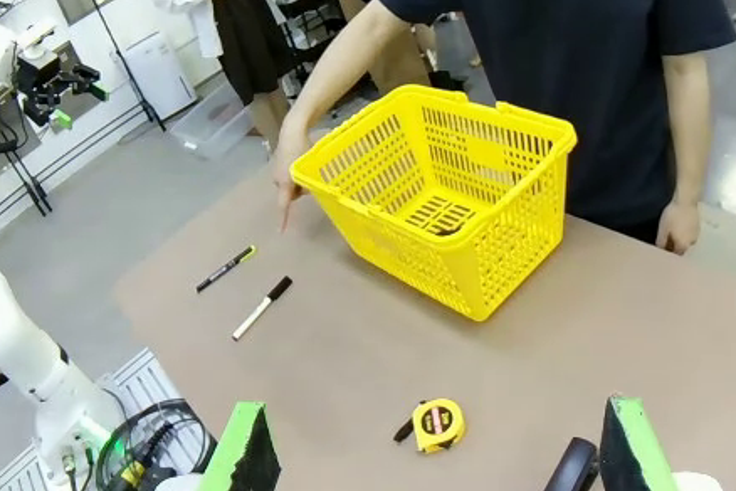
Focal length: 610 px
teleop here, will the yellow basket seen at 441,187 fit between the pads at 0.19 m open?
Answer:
No.
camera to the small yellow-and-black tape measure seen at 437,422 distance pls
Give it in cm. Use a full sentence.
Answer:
The distance between the lens and the small yellow-and-black tape measure seen at 437,422 is 68.5 cm.
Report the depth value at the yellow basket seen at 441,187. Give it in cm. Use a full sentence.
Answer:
In this image, the depth of the yellow basket seen at 441,187 is roughly 103.5 cm.
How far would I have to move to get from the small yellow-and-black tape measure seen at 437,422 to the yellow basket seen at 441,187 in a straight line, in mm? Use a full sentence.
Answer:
Taking depth into account, the small yellow-and-black tape measure seen at 437,422 and the yellow basket seen at 441,187 are 457 mm apart.
